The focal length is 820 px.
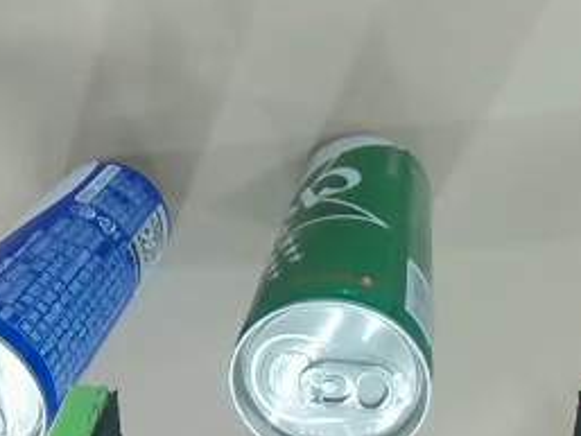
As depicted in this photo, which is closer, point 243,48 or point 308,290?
point 308,290

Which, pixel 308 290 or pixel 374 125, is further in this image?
pixel 374 125

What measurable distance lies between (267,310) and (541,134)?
0.503 feet

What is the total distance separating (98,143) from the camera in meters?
0.333

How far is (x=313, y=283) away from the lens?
205 mm

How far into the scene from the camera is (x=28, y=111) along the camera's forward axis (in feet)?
1.088

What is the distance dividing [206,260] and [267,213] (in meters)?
0.036

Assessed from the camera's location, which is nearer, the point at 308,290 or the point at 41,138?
the point at 308,290

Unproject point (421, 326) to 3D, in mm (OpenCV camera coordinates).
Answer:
(33, 28, 207)

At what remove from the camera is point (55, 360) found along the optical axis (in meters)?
0.232

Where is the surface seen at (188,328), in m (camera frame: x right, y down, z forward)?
(-0.045, 0.050, 0.363)

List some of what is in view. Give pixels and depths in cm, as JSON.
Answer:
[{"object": "blue-and-white can", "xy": [32, 306], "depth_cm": 23.6}, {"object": "green can", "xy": [340, 306], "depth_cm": 19.6}]

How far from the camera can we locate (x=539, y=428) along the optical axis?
35.7 cm

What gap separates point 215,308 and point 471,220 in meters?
0.116

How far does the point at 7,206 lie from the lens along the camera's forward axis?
0.352 m

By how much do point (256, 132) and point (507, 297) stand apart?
12.4cm

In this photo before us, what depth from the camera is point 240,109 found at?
0.317m

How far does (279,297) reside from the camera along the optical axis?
20.5 centimetres
